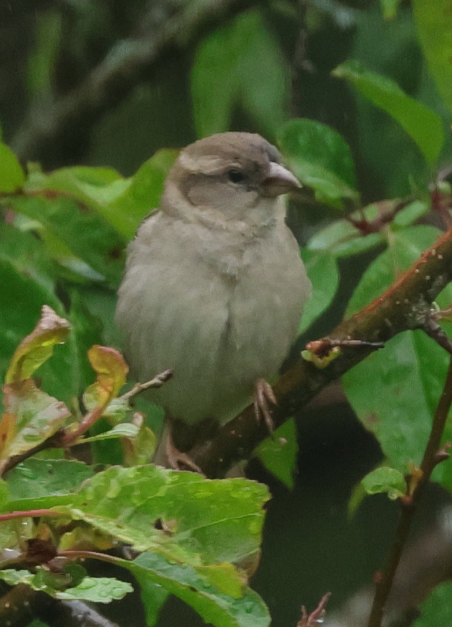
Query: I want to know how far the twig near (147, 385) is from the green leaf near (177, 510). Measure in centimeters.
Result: 5.1 centimeters
